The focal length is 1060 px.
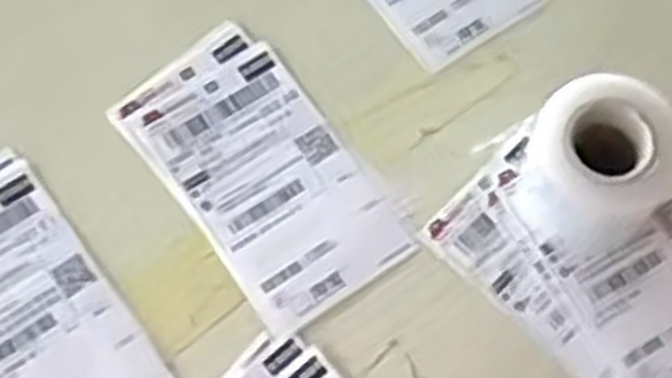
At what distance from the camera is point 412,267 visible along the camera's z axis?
19.10 inches

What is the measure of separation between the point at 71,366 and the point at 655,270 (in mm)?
263

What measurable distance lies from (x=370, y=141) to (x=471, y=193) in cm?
5.4

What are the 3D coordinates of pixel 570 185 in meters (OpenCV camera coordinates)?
(0.096, -0.001, 0.430)

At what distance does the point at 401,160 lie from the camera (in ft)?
1.646

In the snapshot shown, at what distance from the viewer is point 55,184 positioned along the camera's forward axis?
19.58 inches

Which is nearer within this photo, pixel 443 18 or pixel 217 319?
pixel 217 319

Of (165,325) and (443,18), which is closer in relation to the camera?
(165,325)

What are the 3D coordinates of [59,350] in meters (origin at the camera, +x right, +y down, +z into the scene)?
(-0.119, 0.070, 0.470)

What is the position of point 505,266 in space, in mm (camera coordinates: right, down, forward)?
(77, 35, 484)

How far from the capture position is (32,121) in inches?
19.93

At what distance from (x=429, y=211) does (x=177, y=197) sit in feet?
0.382

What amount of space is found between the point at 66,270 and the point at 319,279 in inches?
4.43

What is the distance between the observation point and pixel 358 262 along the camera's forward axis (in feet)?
1.591

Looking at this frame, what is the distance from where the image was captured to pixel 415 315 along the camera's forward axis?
47.8 cm

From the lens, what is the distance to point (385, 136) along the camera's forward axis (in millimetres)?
505

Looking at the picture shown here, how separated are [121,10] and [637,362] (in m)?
0.295

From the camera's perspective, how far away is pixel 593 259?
19.05 inches

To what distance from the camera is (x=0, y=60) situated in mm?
516

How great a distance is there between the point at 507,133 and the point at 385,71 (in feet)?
0.217
